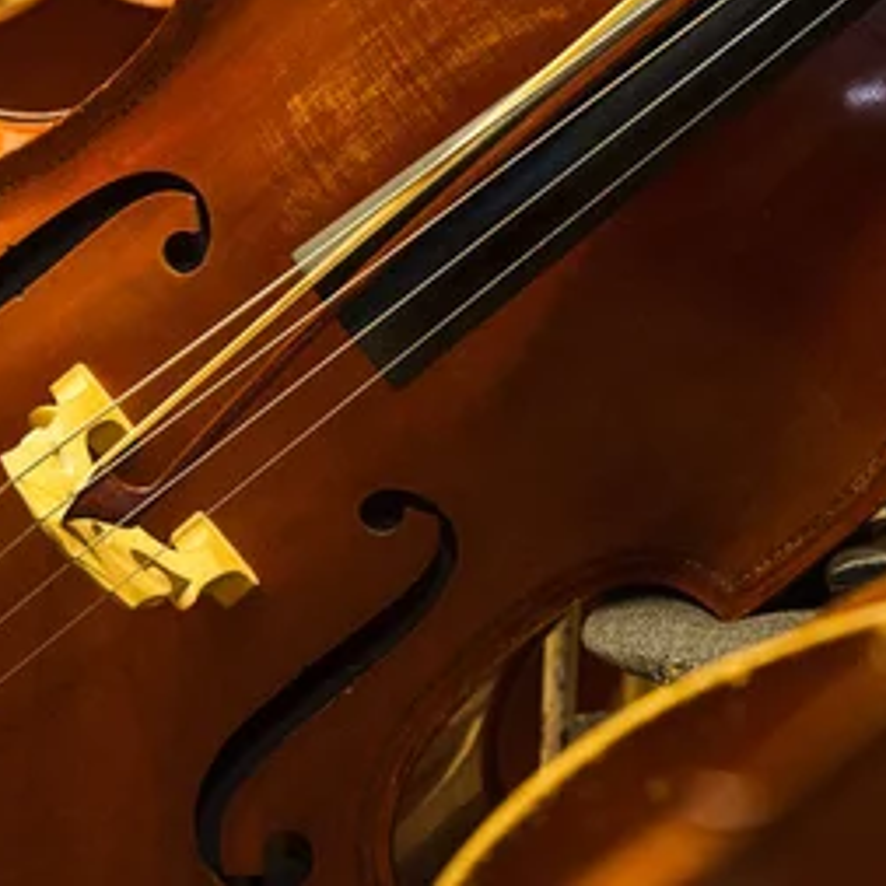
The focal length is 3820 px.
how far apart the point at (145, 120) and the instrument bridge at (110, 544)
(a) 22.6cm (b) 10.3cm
a
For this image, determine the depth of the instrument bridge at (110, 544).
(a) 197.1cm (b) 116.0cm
a
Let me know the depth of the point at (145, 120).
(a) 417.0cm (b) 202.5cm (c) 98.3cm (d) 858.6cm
b
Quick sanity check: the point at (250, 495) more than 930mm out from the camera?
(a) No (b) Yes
b
